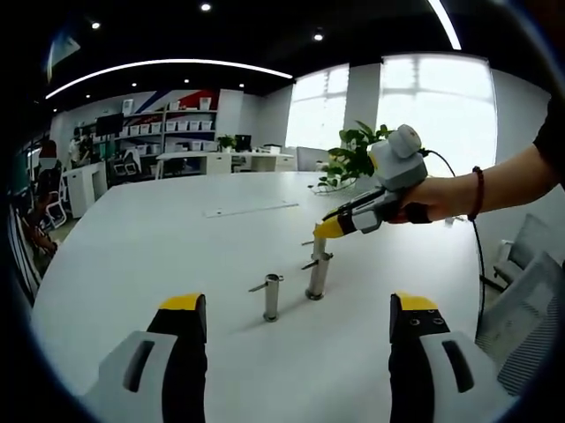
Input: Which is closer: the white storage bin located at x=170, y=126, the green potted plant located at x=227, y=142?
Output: green potted plant
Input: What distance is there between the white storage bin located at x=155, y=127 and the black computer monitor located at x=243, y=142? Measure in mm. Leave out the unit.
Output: 2721
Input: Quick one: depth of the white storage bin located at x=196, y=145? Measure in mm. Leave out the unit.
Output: 4462
